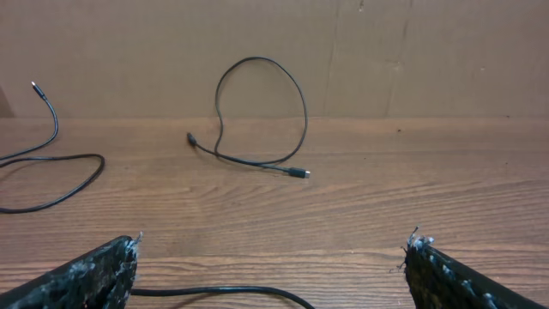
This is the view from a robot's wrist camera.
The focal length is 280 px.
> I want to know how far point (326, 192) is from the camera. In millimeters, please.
397 mm
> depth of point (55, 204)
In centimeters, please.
36.0 cm
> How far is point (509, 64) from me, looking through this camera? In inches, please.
23.8 in
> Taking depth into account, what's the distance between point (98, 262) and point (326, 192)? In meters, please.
0.345 m
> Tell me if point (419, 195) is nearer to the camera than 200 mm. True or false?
False
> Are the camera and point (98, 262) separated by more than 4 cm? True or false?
True
